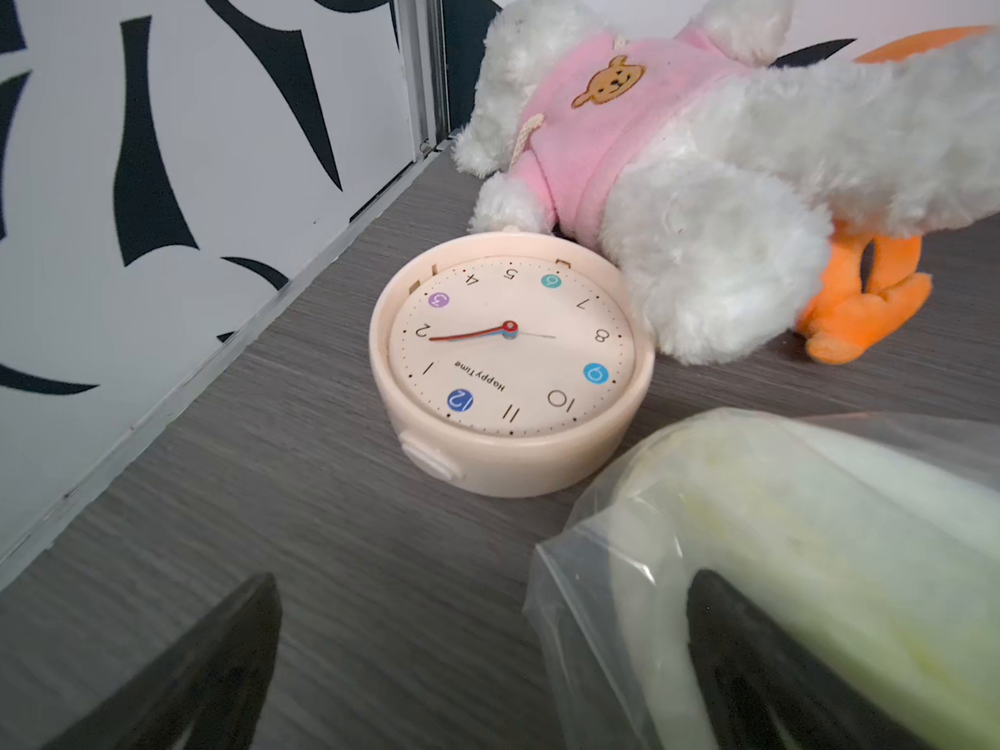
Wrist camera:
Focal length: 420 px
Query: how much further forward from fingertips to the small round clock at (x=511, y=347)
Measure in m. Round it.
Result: 0.10 meters
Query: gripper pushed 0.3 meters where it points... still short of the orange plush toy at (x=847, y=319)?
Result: no
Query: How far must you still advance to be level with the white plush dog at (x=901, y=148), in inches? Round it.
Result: 4 inches
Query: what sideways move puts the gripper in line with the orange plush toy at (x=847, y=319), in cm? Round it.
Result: right: 17 centimeters
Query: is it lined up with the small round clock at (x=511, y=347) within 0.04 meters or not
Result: yes
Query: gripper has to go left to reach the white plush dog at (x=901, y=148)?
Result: no
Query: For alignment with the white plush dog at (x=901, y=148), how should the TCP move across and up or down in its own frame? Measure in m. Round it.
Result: right: 0.16 meters / up: 0.08 meters
